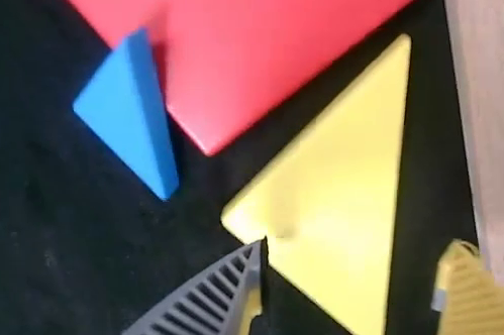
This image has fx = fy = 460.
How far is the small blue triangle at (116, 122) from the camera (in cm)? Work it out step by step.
Real span: about 2.0 cm
Edges: (90, 128), (164, 112)
Span in pixels = sqrt((164 - 90)^2 + (128 - 112)^2) = 76 px
Depth = focal length * real span / span in pixels = 460 * 2.0 / 76 = 12.1 cm
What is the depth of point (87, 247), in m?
0.143
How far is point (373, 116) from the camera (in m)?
0.117
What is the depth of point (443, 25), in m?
0.114
